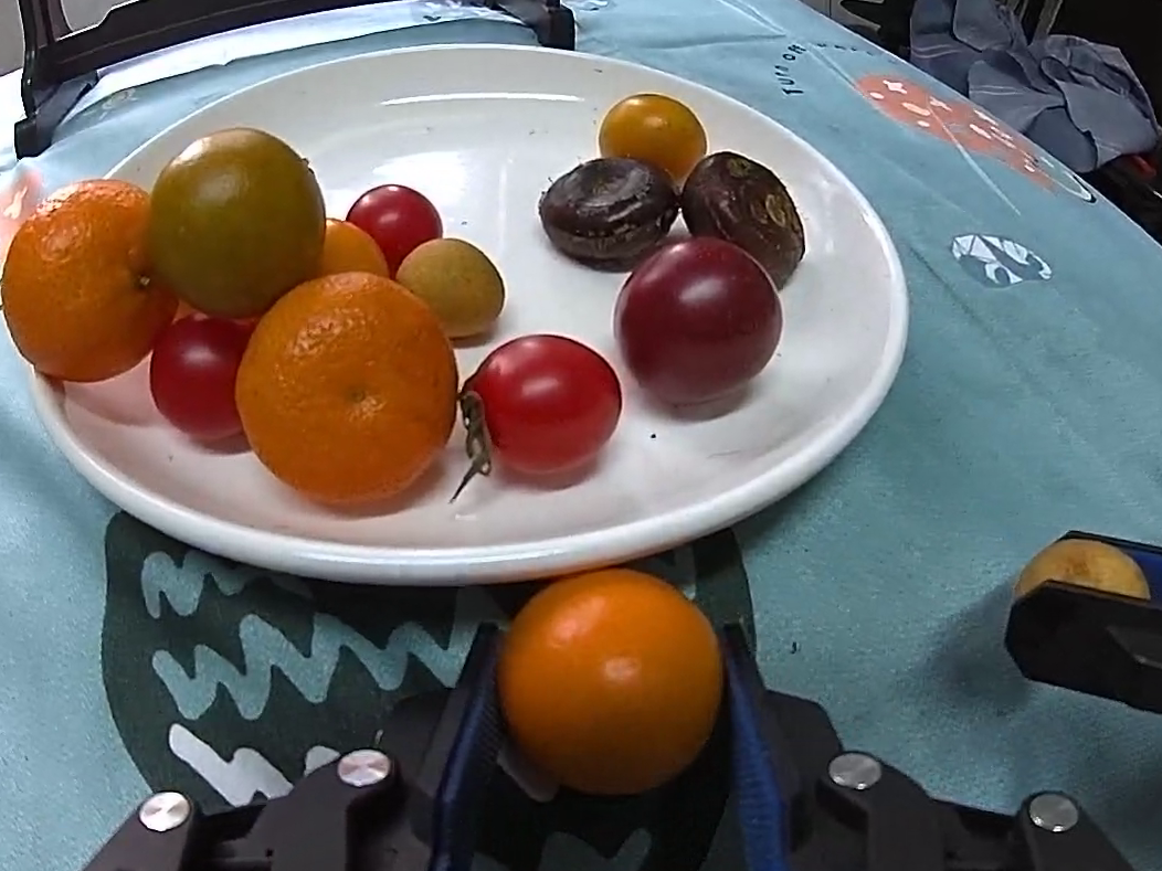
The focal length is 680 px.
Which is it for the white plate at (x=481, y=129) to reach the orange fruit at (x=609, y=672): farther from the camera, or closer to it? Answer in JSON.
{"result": "closer"}
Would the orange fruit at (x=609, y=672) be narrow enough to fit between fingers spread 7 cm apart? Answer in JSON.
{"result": true}
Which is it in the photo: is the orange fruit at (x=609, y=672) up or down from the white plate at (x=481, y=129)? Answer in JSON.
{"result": "down"}
